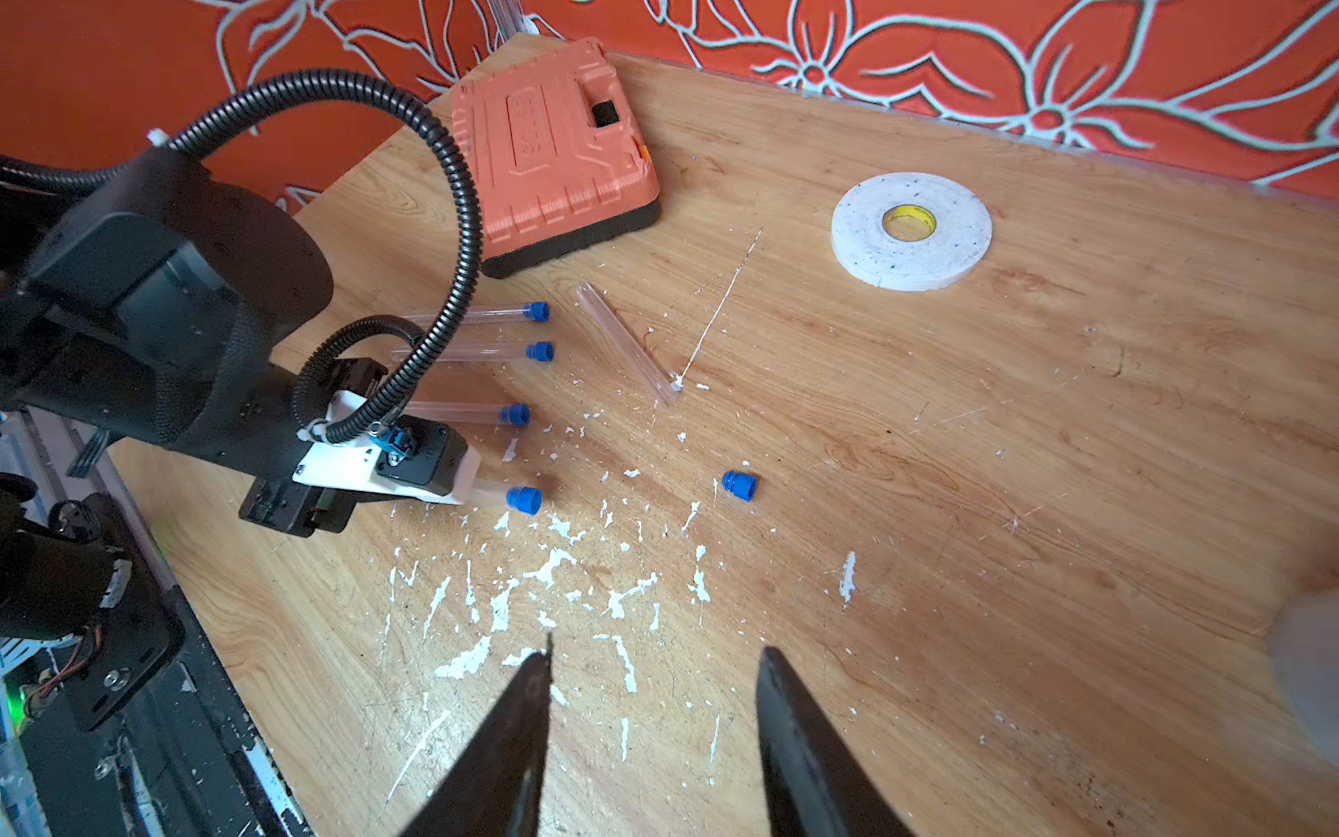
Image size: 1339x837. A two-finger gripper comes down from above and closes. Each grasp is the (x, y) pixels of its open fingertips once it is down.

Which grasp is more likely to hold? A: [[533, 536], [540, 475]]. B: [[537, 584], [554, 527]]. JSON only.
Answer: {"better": "A", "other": "misses"}

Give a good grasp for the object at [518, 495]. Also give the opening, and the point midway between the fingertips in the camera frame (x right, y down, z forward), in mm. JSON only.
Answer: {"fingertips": [[520, 532], [536, 481]], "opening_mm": 37, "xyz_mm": [-92, 66, 340]}

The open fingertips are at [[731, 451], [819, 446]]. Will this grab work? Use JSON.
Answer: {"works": false, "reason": "misses"}

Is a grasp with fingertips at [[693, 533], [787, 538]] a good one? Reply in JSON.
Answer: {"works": false, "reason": "misses"}

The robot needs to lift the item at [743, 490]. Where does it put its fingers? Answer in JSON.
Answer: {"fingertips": [[726, 511], [750, 465]]}

